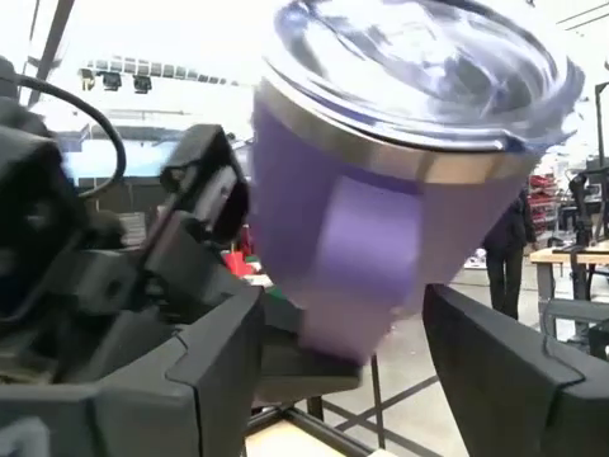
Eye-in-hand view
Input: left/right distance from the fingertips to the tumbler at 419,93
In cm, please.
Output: Right: 1.9 centimetres
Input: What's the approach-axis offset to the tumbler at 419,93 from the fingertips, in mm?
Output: 15 millimetres
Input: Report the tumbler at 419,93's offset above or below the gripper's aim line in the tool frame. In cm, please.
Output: Up: 5.2 centimetres
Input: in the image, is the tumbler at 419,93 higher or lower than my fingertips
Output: Higher
